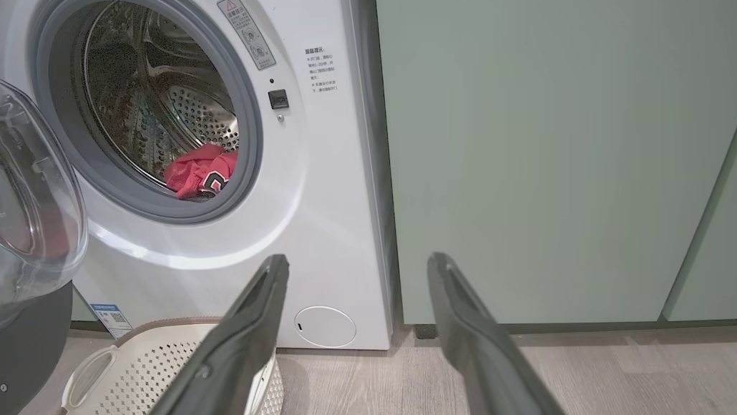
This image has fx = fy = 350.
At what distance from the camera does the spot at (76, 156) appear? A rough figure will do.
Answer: 21in
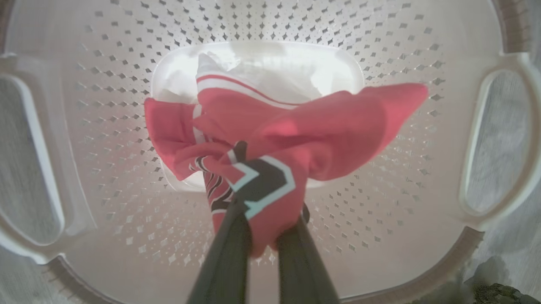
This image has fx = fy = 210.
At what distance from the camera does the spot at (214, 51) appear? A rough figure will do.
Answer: 9in
